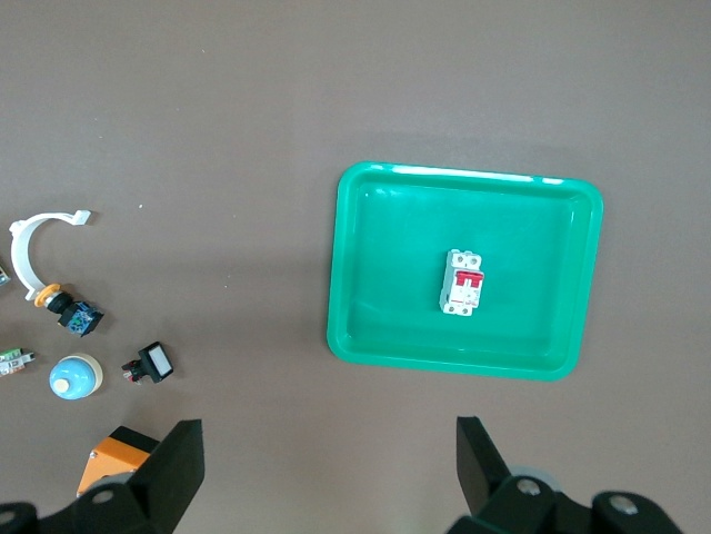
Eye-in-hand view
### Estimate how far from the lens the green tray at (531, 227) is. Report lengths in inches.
~22.3 in

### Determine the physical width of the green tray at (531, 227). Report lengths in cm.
~33.4 cm

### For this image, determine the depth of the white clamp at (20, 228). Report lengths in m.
~0.571 m

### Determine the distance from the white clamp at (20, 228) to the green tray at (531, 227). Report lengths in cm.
~68.2 cm

